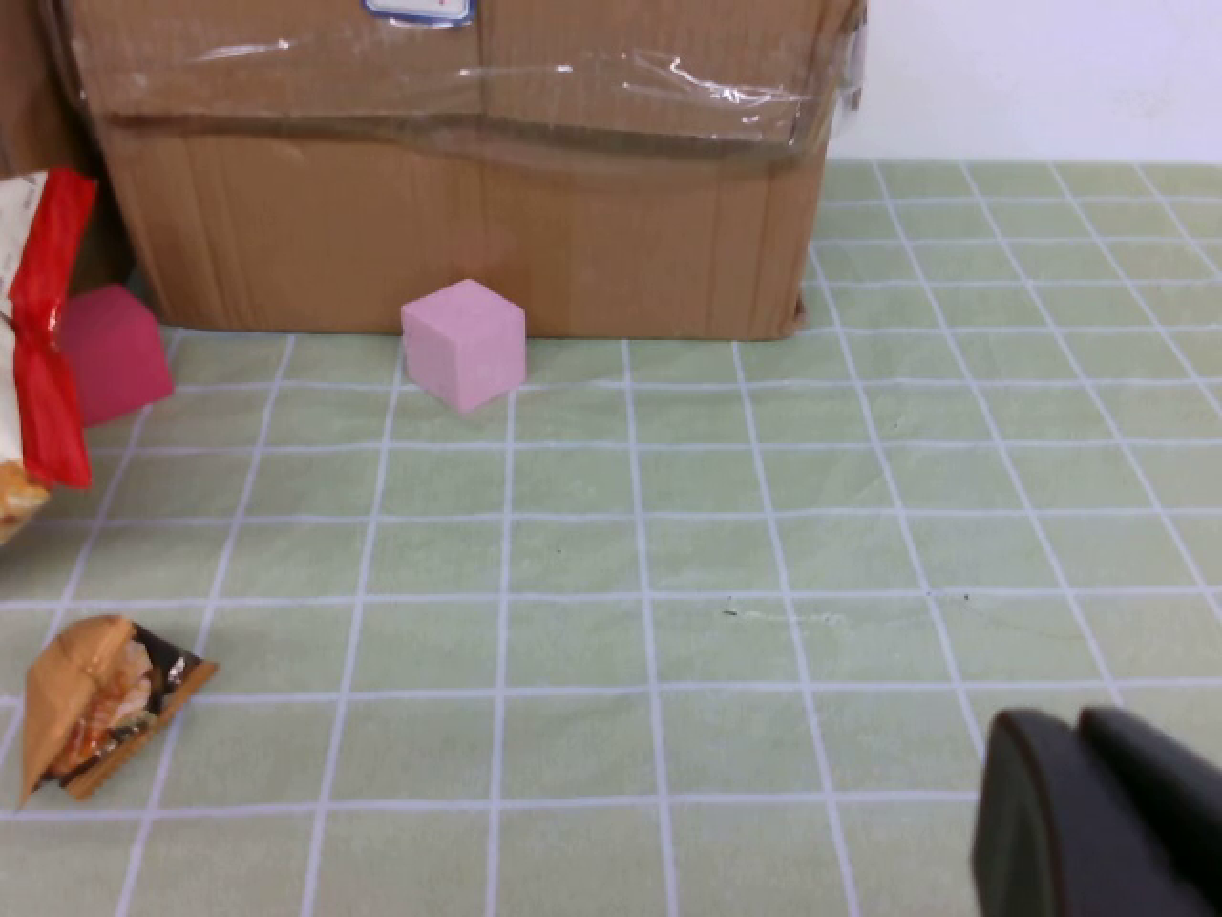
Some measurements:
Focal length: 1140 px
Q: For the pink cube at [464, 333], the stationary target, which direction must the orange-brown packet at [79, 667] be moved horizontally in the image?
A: right
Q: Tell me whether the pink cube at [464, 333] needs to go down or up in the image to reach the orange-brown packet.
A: down
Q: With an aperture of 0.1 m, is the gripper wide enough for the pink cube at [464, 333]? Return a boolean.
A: True
